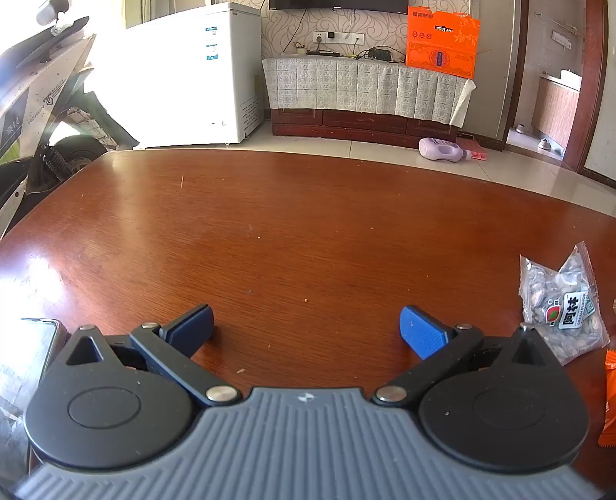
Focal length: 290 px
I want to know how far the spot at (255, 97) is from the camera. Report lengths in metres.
Approximately 1.73 meters.
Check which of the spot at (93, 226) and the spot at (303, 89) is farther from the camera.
Looks like the spot at (303, 89).
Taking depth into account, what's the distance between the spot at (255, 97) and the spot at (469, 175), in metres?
~1.43 meters
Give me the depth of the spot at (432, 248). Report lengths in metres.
Close to 0.20 meters.
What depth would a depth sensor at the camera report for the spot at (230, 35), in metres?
It's 1.18 meters away.
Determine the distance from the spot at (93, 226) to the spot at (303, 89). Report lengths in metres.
Roughly 1.61 meters in a straight line.
